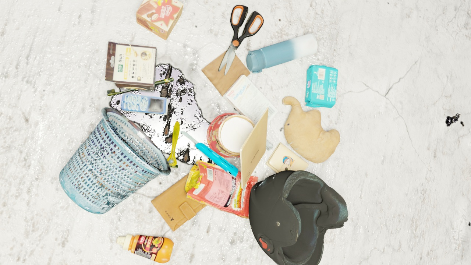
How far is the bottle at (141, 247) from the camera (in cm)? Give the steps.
Edge pixels: (117, 239), (171, 252)
Physical span ~ 15.0 cm
Span in pixels = sqrt((171 - 117)**2 + (252 - 239)**2) = 56 px
Focal length ~ 340 px
Distance = focal length * physical span / span in pixels = 340 * 15.0 / 56 = 91.1 cm
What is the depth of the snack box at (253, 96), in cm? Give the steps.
Edge pixels: (233, 83), (270, 120)
Physical span ~ 15.2 cm
Span in pixels = sqrt((270 - 233)**2 + (120 - 83)**2) = 52 px
Distance = focal length * physical span / span in pixels = 340 * 15.2 / 52 = 99.4 cm
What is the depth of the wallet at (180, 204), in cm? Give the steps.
Edge pixels: (151, 202), (188, 175)
Physical span ~ 12.9 cm
Span in pixels = sqrt((188 - 151)**2 + (202 - 175)**2) = 46 px
Distance = focal length * physical span / span in pixels = 340 * 12.9 / 46 = 95.3 cm
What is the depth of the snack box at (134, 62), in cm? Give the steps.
Edge pixels: (105, 66), (155, 66)
Physical span ~ 13.5 cm
Span in pixels = 155 - 105 = 50 px
Distance = focal length * physical span / span in pixels = 340 * 13.5 / 50 = 91.8 cm
